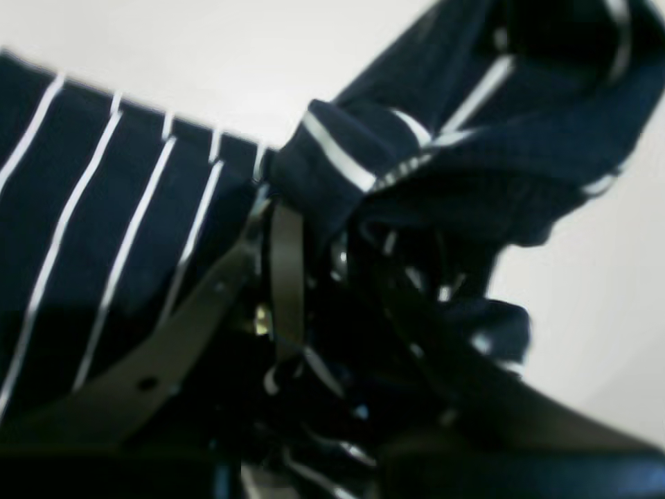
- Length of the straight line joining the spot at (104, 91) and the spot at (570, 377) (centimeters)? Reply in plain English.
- A straight line from the spot at (104, 91) to the spot at (570, 377) would be 40 centimetres long.
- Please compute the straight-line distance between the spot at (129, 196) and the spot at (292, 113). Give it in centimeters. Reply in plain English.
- Measured in 3D, the distance from the spot at (129, 196) to the spot at (292, 113) is 10 centimetres.
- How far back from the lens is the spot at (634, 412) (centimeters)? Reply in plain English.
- Relative to the camera, the spot at (634, 412) sits at a depth of 37 centimetres.
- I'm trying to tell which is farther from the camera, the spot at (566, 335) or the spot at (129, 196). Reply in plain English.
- When the spot at (566, 335) and the spot at (129, 196) are compared by camera distance, the farther is the spot at (566, 335).
